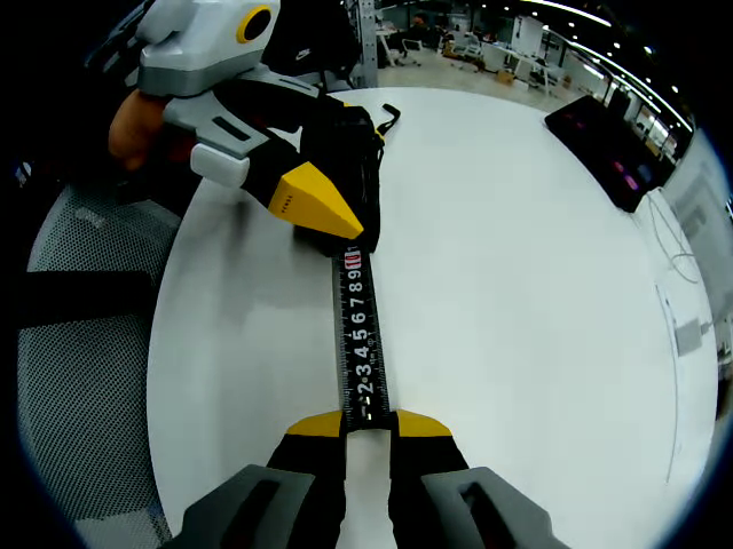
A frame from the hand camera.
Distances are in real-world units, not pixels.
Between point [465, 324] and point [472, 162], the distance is 17.6 cm.
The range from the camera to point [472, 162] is 21.2 cm.
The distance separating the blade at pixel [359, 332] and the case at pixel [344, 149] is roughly 10.2 cm.
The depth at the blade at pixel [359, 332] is 12.2 cm.
